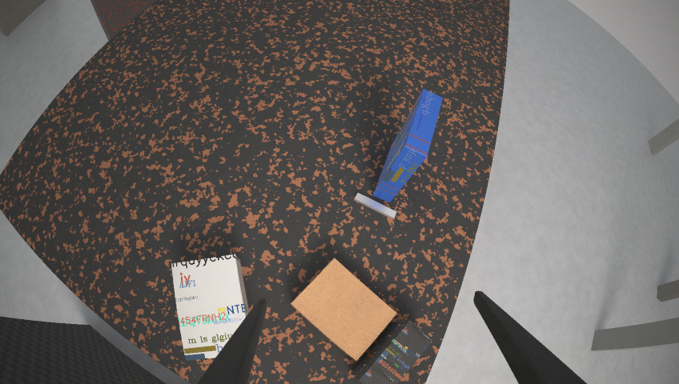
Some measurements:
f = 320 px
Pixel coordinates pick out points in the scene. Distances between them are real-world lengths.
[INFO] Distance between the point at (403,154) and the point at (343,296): 198 mm
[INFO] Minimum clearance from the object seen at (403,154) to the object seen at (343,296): 127 mm
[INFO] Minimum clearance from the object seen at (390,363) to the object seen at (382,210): 156 mm
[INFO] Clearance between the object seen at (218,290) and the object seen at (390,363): 134 mm
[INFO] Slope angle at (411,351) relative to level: 0 deg
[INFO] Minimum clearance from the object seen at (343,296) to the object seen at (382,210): 104 mm
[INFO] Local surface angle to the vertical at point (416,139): 90 deg
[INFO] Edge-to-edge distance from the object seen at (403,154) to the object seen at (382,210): 10 mm
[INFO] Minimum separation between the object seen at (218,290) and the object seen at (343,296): 60 mm
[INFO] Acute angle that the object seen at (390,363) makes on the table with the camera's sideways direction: 48 deg
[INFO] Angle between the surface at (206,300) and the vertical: 90 deg
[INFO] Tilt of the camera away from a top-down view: 24 deg
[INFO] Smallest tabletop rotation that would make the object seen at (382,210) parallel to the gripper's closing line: 26 deg
